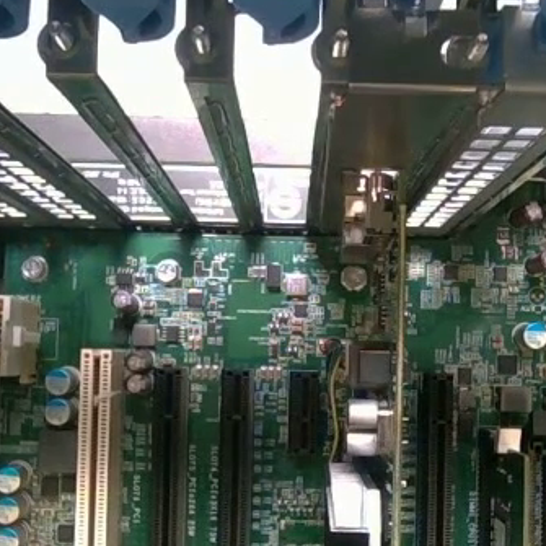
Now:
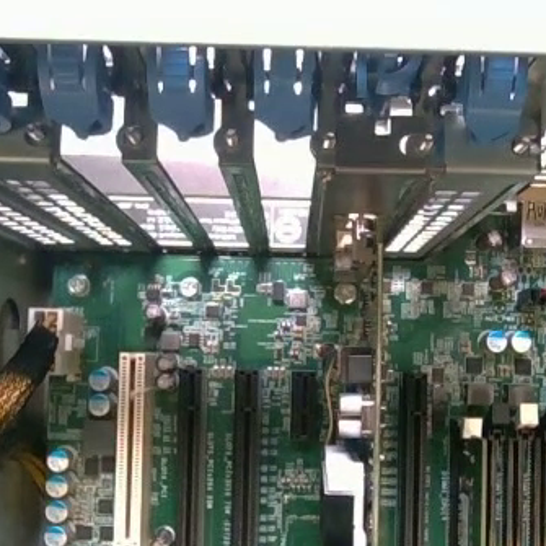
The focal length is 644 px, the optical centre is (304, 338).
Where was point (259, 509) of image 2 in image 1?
[251, 536]
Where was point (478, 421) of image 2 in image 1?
[516, 432]
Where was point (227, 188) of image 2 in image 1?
[204, 131]
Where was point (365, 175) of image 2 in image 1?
[390, 96]
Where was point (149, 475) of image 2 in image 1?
[118, 495]
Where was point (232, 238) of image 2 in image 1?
[218, 213]
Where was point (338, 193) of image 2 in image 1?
[348, 137]
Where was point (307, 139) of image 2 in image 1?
[308, 42]
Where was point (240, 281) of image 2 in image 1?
[228, 263]
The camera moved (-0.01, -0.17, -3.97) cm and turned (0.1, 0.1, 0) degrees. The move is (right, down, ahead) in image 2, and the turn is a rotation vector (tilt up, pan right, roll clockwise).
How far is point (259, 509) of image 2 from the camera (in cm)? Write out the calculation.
Match in image 1: (251, 536)
Lens distortion: small
Without the rotation = (251, 536) rotated by (-0.1, -0.1, 0) degrees = (250, 537)
Parallax in y = 537 - 509 = 28 px
Pixels from centre = 537 - 338 = 199 px
Depth = (focal length * move down - pixels from centre * move ahead) / parallax = (644 * (-0.17) - 199 * (-3.97)) / 28 = (-109.48 - (-790.03)) / 28 = 680.55 / 28 = 24.3 cm
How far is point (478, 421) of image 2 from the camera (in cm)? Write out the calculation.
Match in image 1: (516, 432)
Lens distortion: small
Without the rotation = (516, 432) rotated by (-0.1, -0.1, 0) degrees = (515, 433)
Parallax in x = 515 - 478 = 37 px
Pixels from centre = 515 - 304 = 211 px
Depth = (focal length * move right - pixels from centre * move ahead) / parallax = (644 * (-0.01) - 211 * (-3.97)) / 37 = (-6.44 - (-837.67)) / 37 = 831.23 / 37 = 22.5 cm
